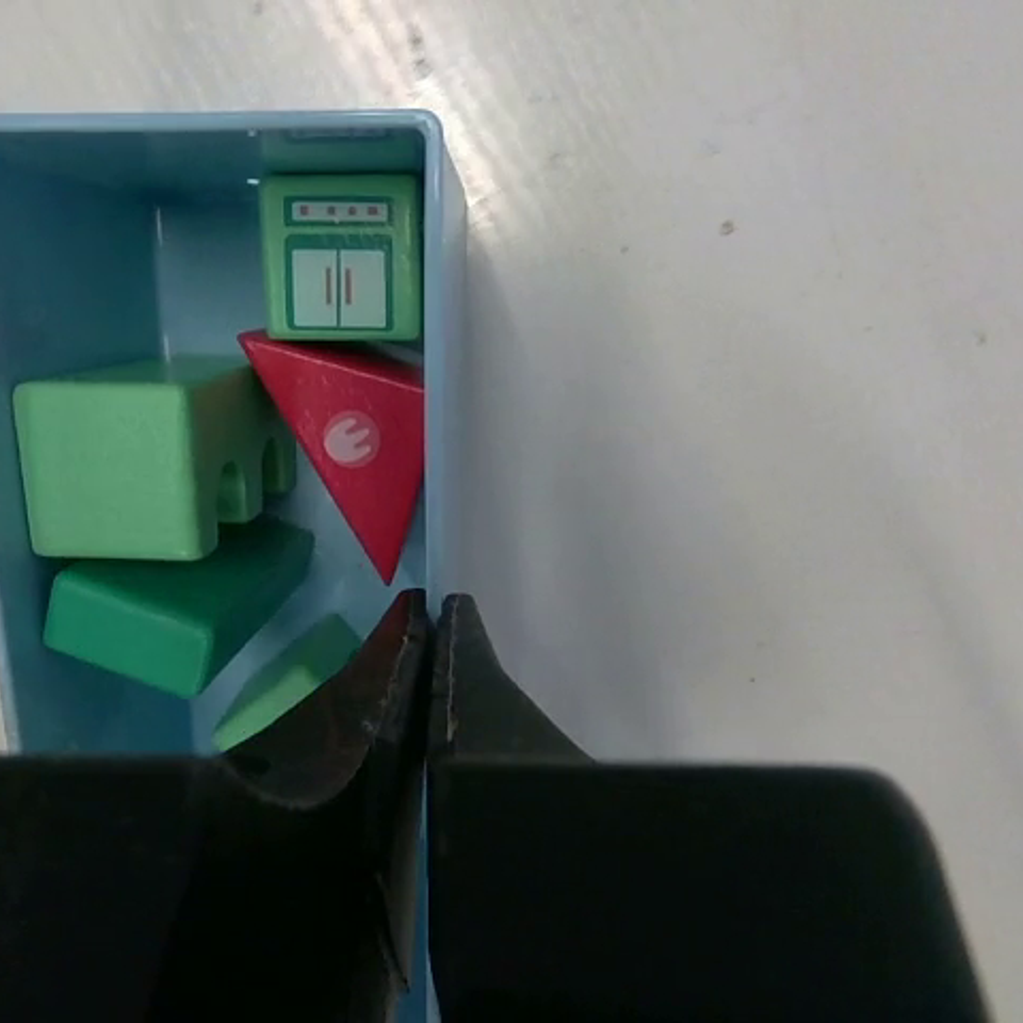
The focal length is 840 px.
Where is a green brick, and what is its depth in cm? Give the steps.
Pixel: (163, 623)
Edge pixels: (51, 649), (290, 591)
Size in the image = sqrt((290 - 51)^2 + (649 - 591)^2) = 246 px
Actual size: about 4.7 cm
Depth = focal length * actual size / size in the image = 840 * 4.7 / 246 = 16.0 cm
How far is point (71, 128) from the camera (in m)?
0.120
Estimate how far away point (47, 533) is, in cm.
14.5
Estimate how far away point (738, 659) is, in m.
0.211
